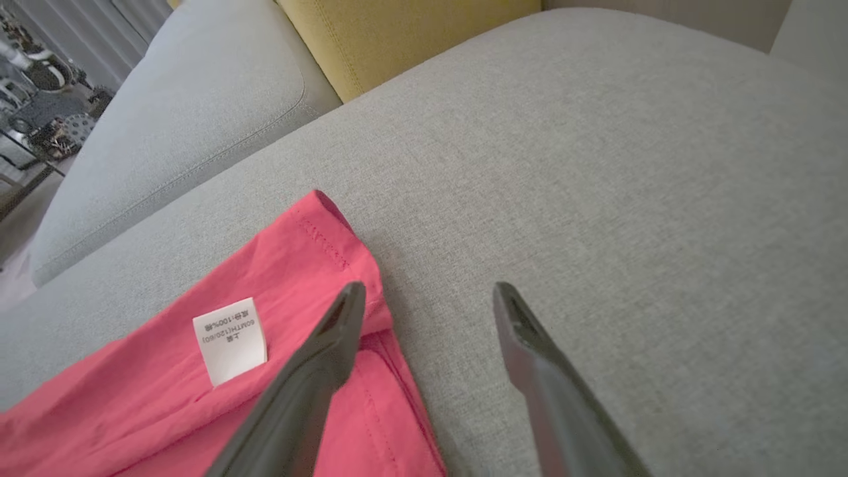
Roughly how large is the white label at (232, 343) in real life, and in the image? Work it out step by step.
Real size ≈ 3.1 cm
Edge pixels: (220, 308), (243, 372)
Size in pixels = sqrt((243 - 220)^2 + (372 - 308)^2) = 68 px
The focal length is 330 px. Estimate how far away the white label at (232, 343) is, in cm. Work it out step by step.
Depth = focal length * real size / size in pixels = 330 * 3.1 / 68 = 15.0 cm
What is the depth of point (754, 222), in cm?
13.5
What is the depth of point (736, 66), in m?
0.195
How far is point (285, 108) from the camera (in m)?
0.470
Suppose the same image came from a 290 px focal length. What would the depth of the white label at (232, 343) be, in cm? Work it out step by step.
Depth = focal length * real size / size in pixels = 290 * 3.1 / 68 = 13.2 cm
